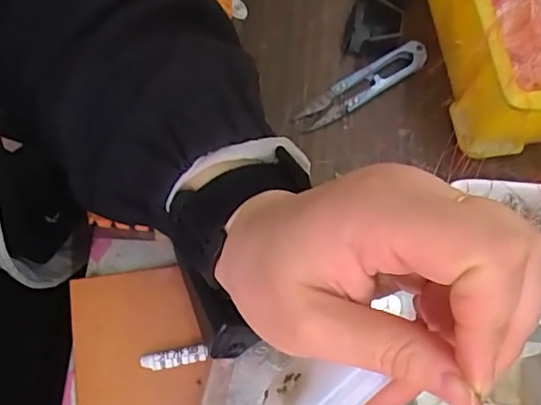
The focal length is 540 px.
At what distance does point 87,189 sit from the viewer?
26.8 cm

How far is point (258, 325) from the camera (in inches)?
8.14

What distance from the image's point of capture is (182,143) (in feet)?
0.776

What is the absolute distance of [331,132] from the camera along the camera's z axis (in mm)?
366

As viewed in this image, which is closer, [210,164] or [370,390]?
[370,390]

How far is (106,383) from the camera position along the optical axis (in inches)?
11.52

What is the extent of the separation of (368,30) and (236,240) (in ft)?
0.757

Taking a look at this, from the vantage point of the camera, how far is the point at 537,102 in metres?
0.291

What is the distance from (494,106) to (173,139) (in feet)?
0.606

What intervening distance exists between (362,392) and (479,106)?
0.681ft

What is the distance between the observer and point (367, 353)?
0.563 feet

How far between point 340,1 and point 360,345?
0.293 m

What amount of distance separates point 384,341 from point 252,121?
0.134 meters

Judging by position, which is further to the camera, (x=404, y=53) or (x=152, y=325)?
(x=404, y=53)

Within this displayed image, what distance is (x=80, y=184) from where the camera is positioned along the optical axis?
26.9cm

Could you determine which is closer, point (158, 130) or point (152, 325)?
point (158, 130)

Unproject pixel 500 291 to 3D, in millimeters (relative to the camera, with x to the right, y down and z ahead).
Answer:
(61, 24, 143)

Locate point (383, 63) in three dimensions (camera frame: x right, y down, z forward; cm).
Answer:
(7.6, -9.3, 37.2)

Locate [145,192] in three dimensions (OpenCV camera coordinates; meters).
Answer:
(-0.057, -0.004, 0.248)

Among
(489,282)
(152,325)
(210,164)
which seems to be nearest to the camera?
(489,282)

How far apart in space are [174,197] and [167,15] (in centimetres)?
9.6

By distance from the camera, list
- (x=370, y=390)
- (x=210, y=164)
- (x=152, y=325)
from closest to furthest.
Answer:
(x=370, y=390) → (x=210, y=164) → (x=152, y=325)

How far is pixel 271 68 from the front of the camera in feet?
1.241
